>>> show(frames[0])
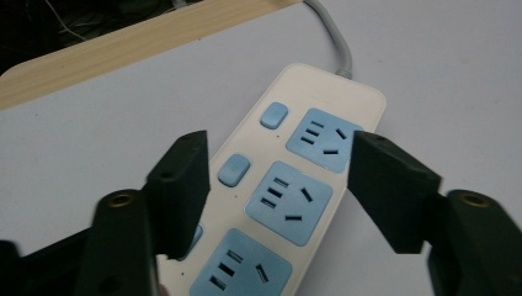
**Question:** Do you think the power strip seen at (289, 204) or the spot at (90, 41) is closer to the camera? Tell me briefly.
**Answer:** The power strip seen at (289, 204) is the nearer one.

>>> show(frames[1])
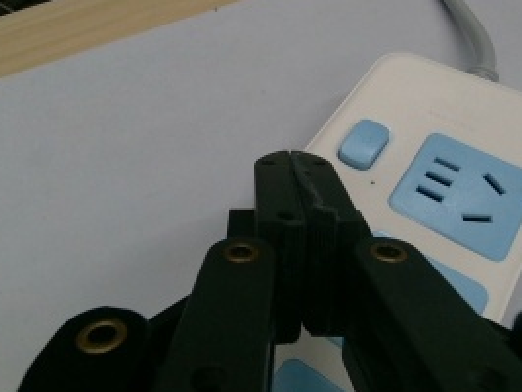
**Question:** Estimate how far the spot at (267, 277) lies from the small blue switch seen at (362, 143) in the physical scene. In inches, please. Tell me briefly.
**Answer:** Looks like 3.1 inches.

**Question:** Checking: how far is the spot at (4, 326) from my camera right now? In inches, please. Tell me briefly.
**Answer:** Estimated at 5.7 inches.

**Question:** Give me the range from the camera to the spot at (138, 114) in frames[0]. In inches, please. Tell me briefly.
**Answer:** 8.2 inches or so.

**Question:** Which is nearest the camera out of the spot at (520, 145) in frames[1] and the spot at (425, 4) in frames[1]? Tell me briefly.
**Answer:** It looks like the spot at (520, 145) in frames[1] is nearer.

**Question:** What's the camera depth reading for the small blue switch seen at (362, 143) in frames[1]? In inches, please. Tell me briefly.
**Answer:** Looks like 5.3 inches.

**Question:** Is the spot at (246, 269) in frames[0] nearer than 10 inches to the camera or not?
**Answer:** Yes

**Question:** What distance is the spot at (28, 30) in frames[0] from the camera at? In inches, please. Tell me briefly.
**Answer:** Looks like 50.7 inches.

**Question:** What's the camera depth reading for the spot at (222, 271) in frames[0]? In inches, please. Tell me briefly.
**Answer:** Close to 4.6 inches.

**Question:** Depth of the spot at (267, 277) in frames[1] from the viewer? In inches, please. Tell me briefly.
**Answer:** 2.6 inches.

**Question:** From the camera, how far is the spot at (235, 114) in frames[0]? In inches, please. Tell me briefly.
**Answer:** Maybe 7.9 inches.

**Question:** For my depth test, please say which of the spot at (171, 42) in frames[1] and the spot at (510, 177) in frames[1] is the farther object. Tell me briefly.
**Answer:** The spot at (171, 42) in frames[1] is farther.

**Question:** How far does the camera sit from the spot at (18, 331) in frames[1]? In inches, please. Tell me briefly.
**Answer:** The depth is 5.6 inches.

